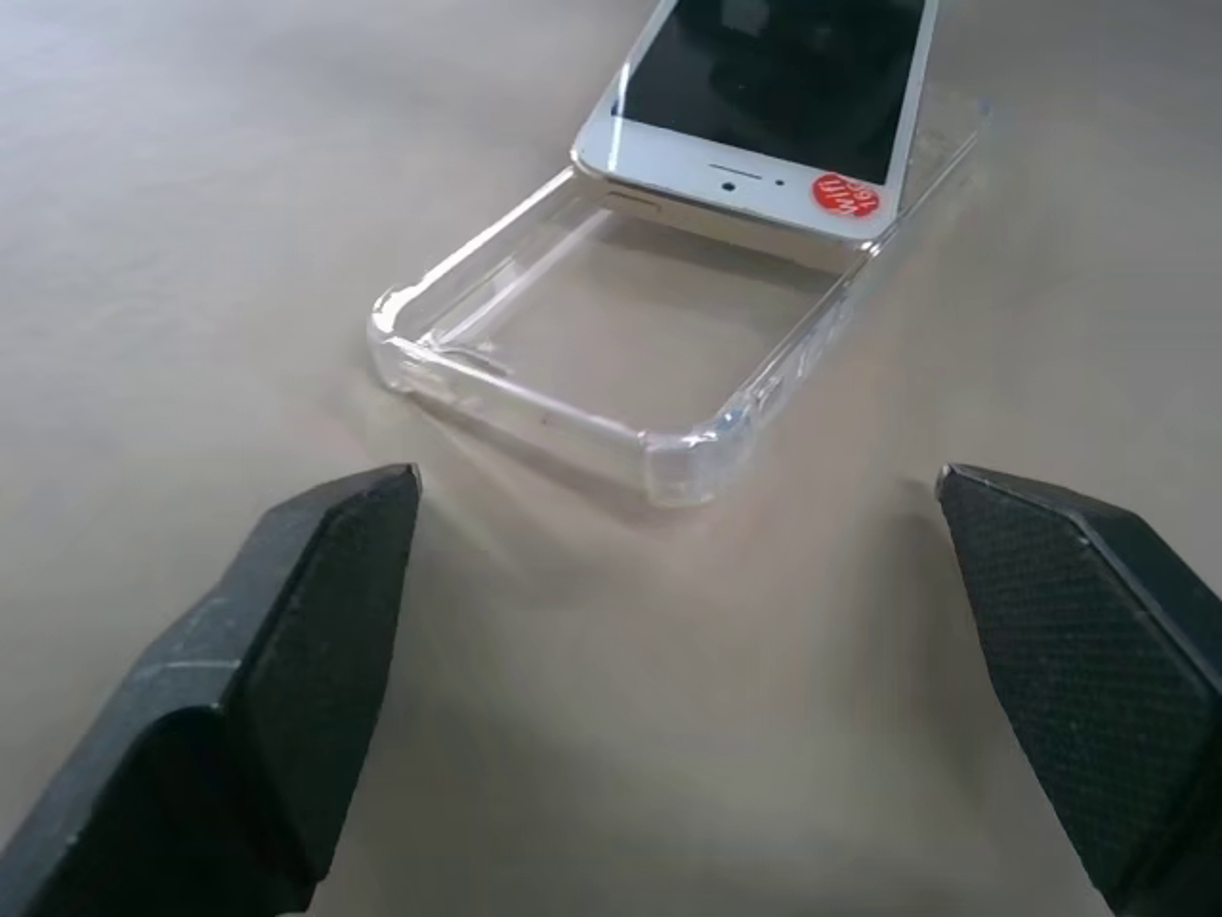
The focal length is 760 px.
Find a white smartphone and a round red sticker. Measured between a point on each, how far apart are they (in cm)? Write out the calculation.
White smartphone: pixel (760, 109), depth ≈ 13.8 cm
Round red sticker: pixel (842, 195), depth ≈ 12.6 cm
Gap in the image plane ≈ 2.3 cm
Depth gap = 13.8 - 12.6 = 1.2 cm
Distance = sqrt(gap in the image plane^2 + depth gap^2) = sqrt(2.3^2 + 1.2^2) = 2.6 cm
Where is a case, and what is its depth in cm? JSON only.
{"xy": [634, 348], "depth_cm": 12.3}
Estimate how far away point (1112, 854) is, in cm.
6.5
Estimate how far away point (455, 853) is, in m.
0.08
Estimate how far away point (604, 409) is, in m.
0.12
